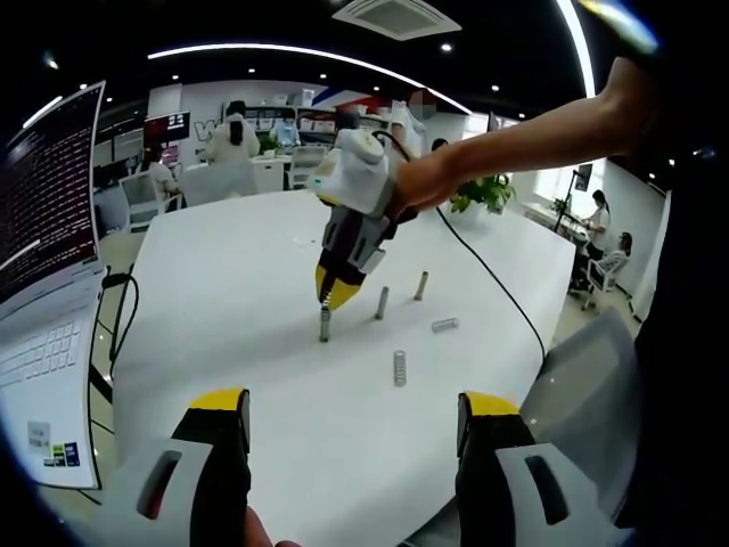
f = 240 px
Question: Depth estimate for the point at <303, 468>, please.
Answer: Depth: 0.19 meters.

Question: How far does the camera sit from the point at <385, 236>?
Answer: Its depth is about 0.26 meters.

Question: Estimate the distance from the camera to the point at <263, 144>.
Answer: Roughly 3.01 meters.

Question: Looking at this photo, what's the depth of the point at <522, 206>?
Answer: Roughly 2.83 meters.

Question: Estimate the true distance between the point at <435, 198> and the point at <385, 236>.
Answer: Best guess: 0.08 meters.

